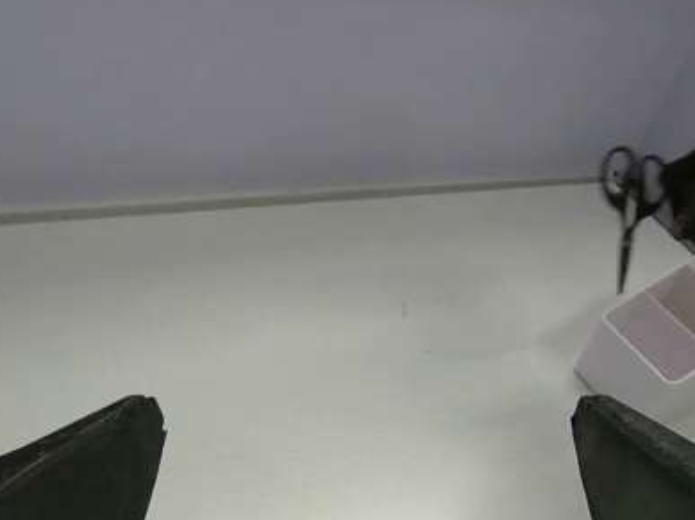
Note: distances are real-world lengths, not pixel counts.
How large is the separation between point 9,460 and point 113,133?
0.67 metres

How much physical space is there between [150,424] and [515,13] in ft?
2.56

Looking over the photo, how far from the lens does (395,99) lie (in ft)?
2.74

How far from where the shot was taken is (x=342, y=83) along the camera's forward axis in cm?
79.5

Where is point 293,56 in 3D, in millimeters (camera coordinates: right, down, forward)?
(-54, -210, 754)

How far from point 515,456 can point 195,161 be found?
0.47 m

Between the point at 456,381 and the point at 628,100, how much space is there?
0.57 metres

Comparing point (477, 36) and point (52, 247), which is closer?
point (52, 247)

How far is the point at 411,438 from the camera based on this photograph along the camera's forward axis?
22.05 inches

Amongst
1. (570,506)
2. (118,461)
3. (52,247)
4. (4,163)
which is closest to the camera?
(118,461)

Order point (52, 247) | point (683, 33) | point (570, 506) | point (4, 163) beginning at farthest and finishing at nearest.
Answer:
point (683, 33)
point (4, 163)
point (52, 247)
point (570, 506)

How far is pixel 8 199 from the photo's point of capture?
2.410 ft

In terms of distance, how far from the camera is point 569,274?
2.625 feet

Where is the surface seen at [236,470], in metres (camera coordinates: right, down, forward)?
(-0.081, 0.154, 0.505)

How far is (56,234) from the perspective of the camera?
2.232 ft

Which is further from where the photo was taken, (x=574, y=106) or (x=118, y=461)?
(x=574, y=106)

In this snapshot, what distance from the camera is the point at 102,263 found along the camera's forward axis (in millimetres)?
659

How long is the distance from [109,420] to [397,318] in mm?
558

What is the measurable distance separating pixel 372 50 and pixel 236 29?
15.2cm

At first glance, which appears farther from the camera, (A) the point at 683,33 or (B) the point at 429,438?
(A) the point at 683,33

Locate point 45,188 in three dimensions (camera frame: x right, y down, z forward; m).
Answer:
(-0.307, -0.071, 0.742)

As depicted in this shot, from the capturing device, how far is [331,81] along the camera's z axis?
0.79m

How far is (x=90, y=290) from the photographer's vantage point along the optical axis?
2.057 feet
